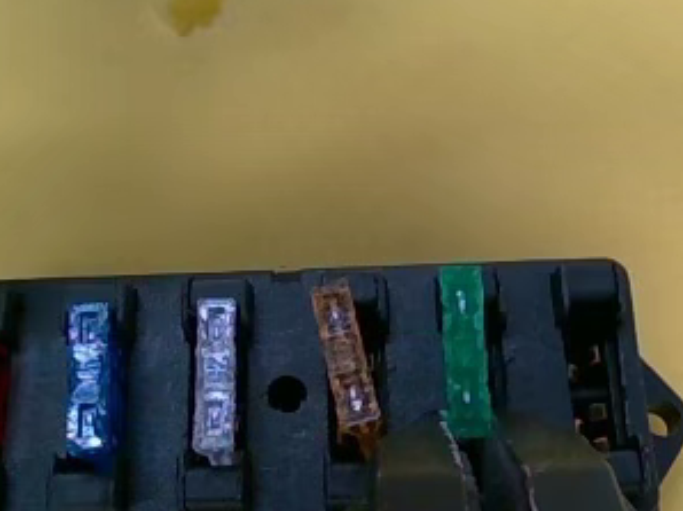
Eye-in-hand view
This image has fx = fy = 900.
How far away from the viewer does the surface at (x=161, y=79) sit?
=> Roughly 161 millimetres from the viewpoint.
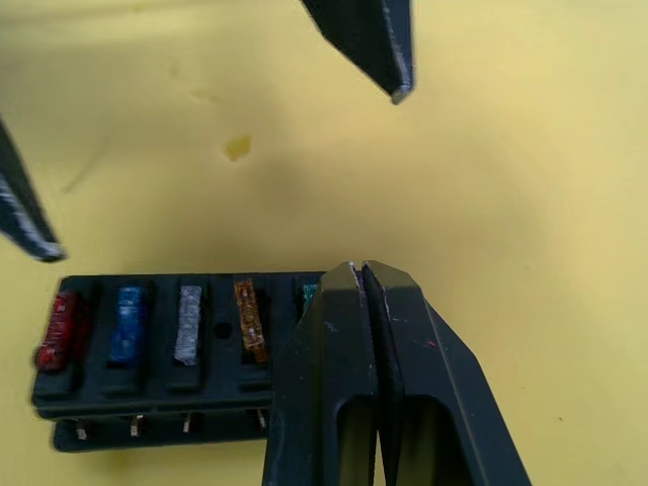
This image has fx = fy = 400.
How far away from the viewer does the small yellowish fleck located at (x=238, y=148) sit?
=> Roughly 162 millimetres from the viewpoint.
